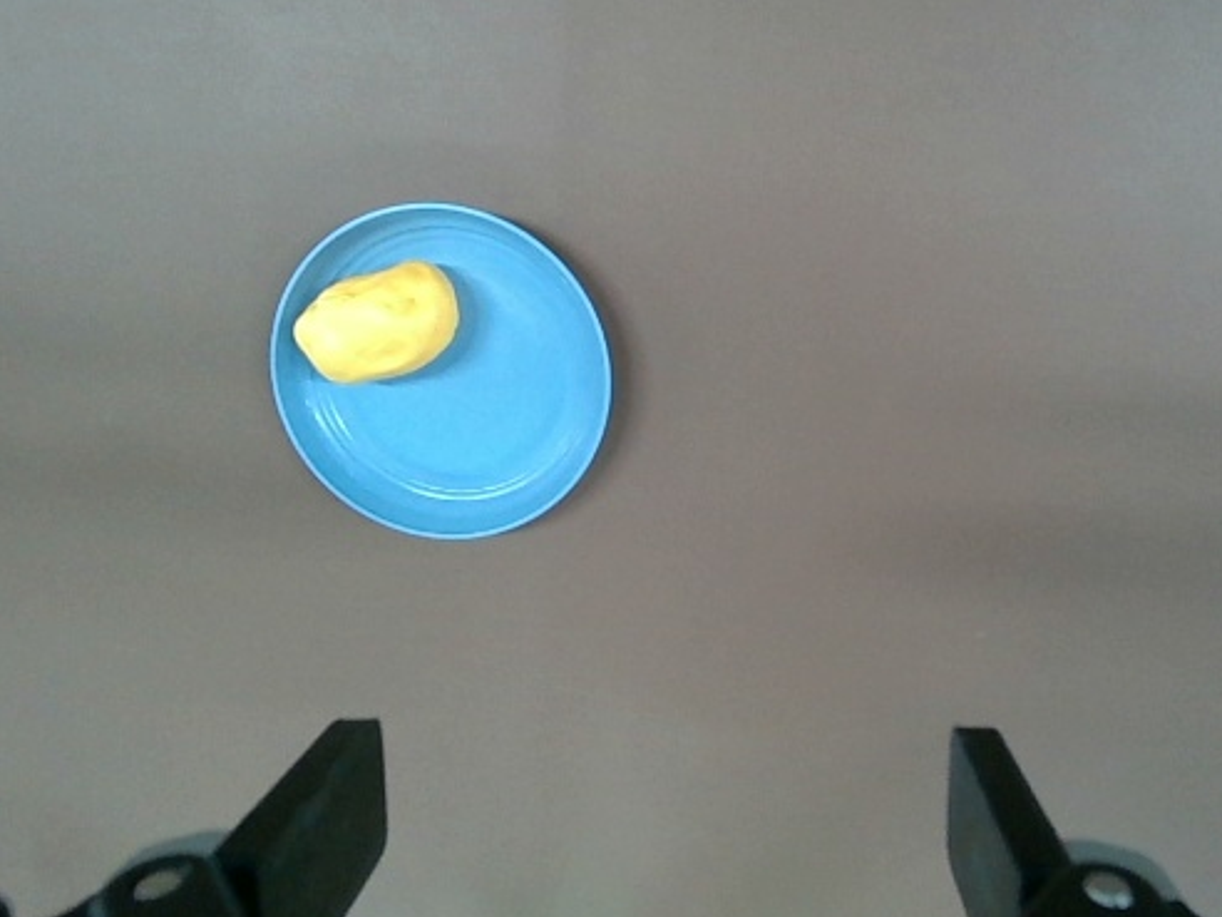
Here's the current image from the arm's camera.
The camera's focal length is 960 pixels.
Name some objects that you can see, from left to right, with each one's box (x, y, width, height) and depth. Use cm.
blue plate: [271, 204, 340, 335], 58.5 cm
yellow lemon: [293, 261, 166, 122], 52.3 cm

